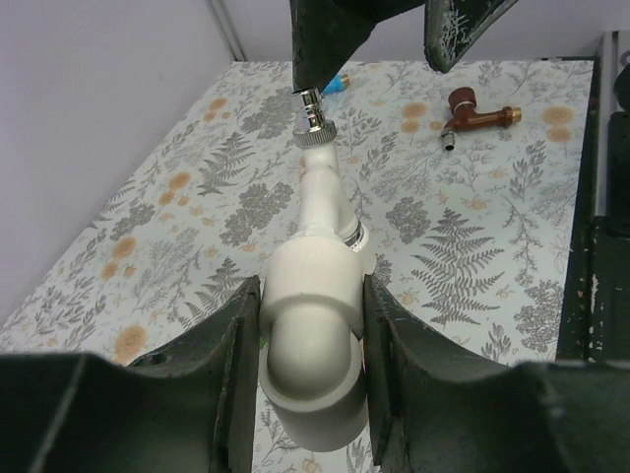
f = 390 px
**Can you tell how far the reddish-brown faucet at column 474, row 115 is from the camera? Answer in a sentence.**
Seen from the camera, the reddish-brown faucet at column 474, row 115 lies at a depth of 54.2 cm.

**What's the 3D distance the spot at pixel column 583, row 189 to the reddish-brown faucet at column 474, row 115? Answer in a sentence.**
Measured in 3D, the distance from the spot at pixel column 583, row 189 to the reddish-brown faucet at column 474, row 115 is 17.2 cm.

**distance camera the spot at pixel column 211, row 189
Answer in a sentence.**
The spot at pixel column 211, row 189 has a depth from the camera of 62.9 cm.

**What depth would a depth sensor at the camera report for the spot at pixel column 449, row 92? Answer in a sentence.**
Seen from the camera, the spot at pixel column 449, row 92 lies at a depth of 62.3 cm.

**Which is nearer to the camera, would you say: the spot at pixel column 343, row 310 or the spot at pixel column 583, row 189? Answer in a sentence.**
Between the spot at pixel column 343, row 310 and the spot at pixel column 583, row 189, the lens is nearest to the spot at pixel column 343, row 310.

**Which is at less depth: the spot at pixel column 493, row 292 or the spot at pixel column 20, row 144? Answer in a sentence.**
Of the spot at pixel column 493, row 292 and the spot at pixel column 20, row 144, the lower depth value goes to the spot at pixel column 493, row 292.

